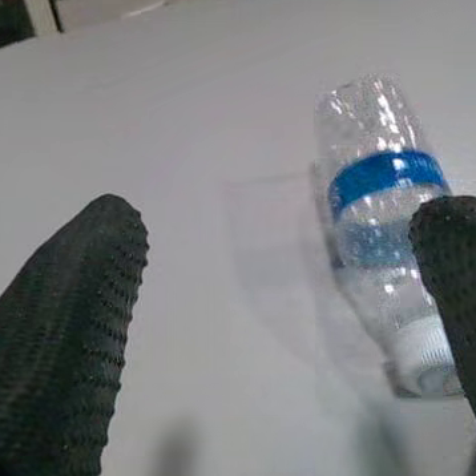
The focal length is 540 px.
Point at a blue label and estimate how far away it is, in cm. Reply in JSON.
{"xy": [384, 172], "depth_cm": 21.1}
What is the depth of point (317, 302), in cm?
23.3
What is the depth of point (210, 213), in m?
0.293
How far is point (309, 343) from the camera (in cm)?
21.5
